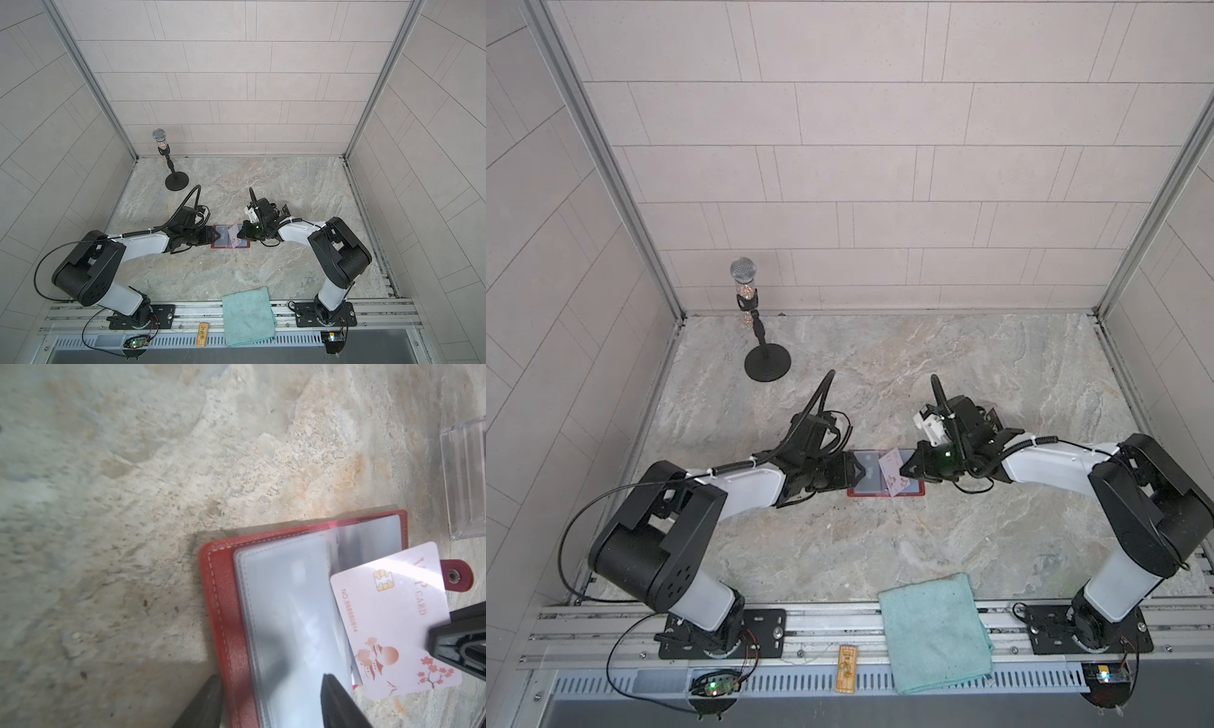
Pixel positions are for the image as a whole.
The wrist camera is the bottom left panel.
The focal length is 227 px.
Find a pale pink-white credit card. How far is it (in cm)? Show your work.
Pixel: (391, 614)
Edge pixels: (347, 636), (449, 612)
Size in pixels = sqrt((449 - 347)^2 + (636 - 612)^2) = 105 px
Real size: about 6.1 cm
Distance = focal length * real size / size in pixels = 227 * 6.1 / 105 = 13.2 cm
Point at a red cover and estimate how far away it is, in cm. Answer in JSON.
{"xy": [221, 614], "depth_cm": 9.4}
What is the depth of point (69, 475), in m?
0.068
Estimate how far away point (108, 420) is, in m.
0.074
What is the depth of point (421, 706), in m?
0.218
